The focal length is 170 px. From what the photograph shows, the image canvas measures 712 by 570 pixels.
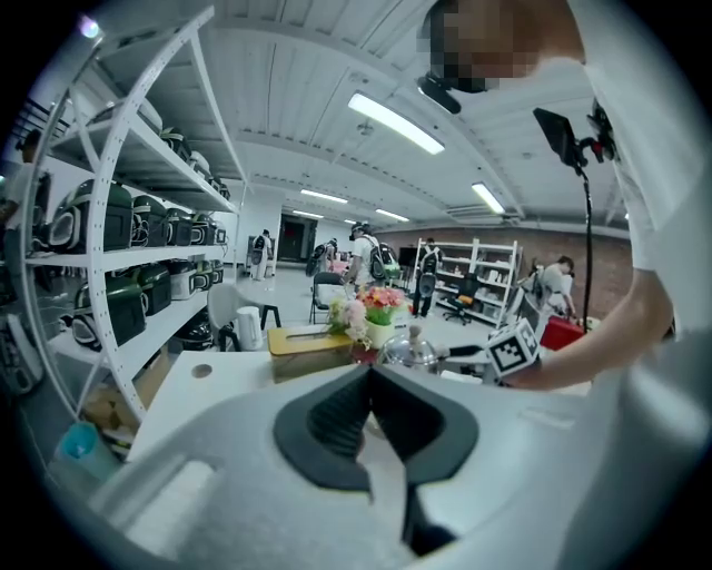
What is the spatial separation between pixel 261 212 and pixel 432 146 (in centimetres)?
464.9

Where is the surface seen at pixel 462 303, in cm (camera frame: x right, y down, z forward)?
(216.2, 47.1, 341.1)

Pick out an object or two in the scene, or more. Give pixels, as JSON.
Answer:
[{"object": "kettle", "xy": [408, 351]}]

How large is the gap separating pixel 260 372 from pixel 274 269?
512.4cm

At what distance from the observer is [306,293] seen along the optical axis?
380.2 centimetres

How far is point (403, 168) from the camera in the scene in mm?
2794

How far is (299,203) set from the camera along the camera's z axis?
4.407 m

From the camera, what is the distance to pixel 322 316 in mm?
2585

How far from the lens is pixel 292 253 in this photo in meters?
4.796

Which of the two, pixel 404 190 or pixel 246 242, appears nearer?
pixel 404 190

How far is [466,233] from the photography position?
426.8cm

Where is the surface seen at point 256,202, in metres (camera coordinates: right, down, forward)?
(-3.145, -2.330, 4.097)

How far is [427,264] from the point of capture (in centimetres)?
311.7

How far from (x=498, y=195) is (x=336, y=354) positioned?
4.186 m

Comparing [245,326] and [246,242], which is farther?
[246,242]

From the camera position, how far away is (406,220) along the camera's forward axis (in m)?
5.015

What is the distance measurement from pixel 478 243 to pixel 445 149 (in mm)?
2513

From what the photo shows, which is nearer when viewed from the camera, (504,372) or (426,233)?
(504,372)
